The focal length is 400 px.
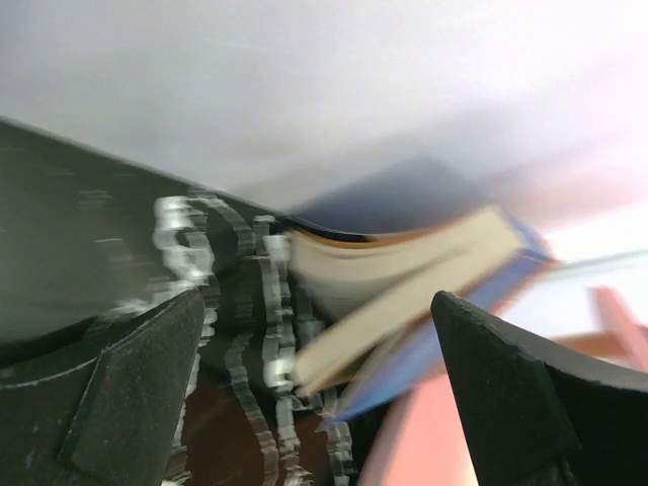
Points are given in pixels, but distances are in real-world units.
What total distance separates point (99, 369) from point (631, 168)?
34.2 cm

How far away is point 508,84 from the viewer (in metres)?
0.15

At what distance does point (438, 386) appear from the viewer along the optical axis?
36.7 centimetres

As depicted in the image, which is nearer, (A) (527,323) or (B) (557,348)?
(B) (557,348)

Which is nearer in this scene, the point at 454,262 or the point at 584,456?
the point at 584,456

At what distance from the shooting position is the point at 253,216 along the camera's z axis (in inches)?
9.27

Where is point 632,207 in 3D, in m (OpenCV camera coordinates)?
(0.325, -0.042, 0.413)

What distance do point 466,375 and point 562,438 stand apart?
45 mm

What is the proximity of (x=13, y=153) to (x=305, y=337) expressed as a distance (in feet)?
0.58

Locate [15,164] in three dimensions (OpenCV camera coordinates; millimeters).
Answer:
(-104, -28, 131)

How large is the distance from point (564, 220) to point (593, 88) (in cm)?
30.8

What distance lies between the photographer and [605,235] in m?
0.60

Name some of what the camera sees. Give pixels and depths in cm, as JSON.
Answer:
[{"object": "blue-covered book", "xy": [405, 305], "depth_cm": 19.0}]

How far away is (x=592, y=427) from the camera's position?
62 mm

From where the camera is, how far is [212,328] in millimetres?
187

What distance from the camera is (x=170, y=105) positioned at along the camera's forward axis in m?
0.14

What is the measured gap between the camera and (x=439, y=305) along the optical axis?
14.1 cm

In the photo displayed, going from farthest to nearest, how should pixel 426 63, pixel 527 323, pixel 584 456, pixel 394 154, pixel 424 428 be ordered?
pixel 527 323, pixel 424 428, pixel 394 154, pixel 426 63, pixel 584 456
